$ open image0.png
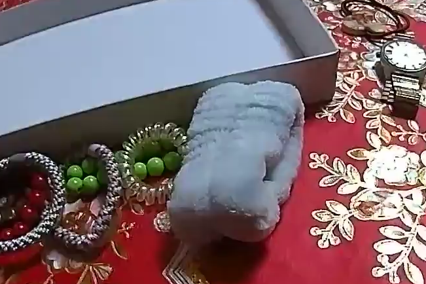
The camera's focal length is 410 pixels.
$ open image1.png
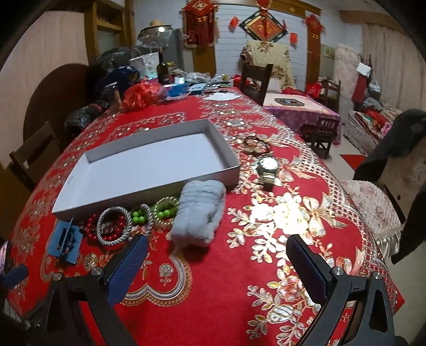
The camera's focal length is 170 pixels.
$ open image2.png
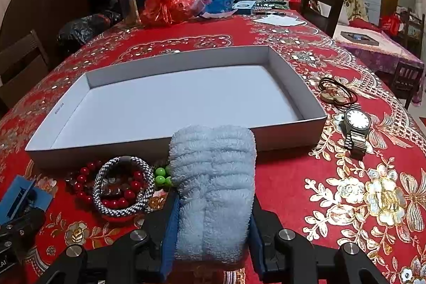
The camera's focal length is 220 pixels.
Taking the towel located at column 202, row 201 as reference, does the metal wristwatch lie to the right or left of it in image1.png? Right
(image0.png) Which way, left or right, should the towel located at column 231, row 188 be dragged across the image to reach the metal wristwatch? Right
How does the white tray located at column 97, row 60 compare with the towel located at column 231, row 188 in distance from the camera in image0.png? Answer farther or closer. Farther
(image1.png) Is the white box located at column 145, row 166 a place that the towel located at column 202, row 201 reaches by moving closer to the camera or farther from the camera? Farther
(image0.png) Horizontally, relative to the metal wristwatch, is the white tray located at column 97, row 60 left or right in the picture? Left
